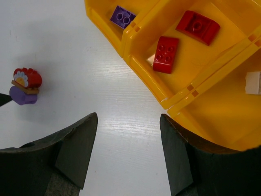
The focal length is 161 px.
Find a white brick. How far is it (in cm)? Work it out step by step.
Position in the image: (253, 82)
Edge pixels: (252, 71), (252, 94)
Apparent span = 94 − 71 = 23 px
Real span ≈ 3.1 cm
Distance = focal length × real span ÷ apparent span = 161 × 3.1 ÷ 23 = 21.7 cm
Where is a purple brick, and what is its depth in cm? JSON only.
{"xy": [123, 16], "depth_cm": 29.0}
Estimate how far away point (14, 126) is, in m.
0.461
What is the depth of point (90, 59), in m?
0.349
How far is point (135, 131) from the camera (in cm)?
32.4
